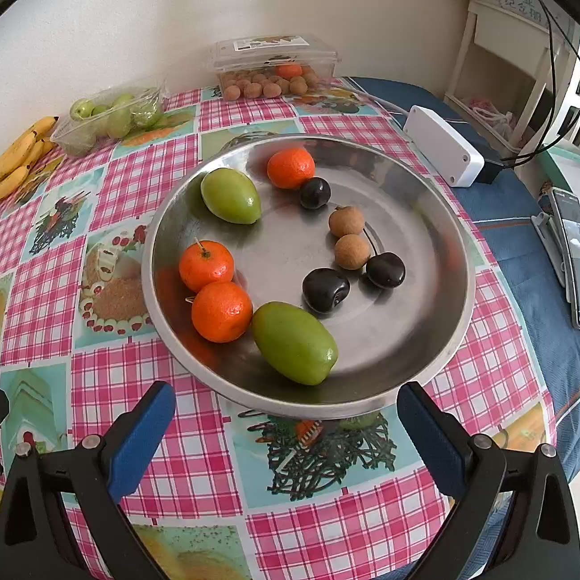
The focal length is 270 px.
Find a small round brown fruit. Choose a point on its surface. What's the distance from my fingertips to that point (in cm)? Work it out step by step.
Where the fingertips would meet: pixel (286, 381), depth ≈ 12.9 cm
Small round brown fruit: pixel (351, 248), depth ≈ 18.1 cm
Forward = object depth − fingertip depth = 18.1 − 12.9 = 5.2 cm
Right of the fingertips ≈ 4.5 cm
Down from the fingertips ≈ -7.6 cm
Total distance = √(forward² + right² + down²) = √(5.2² + 4.5² + (-7.6)²) = 10.2 cm
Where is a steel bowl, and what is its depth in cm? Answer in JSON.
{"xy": [400, 335], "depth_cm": 17.4}
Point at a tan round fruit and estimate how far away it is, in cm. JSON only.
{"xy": [271, 89], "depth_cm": 30.9}
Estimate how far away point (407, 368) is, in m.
0.145
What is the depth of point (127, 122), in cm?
26.9
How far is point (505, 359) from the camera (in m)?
0.163
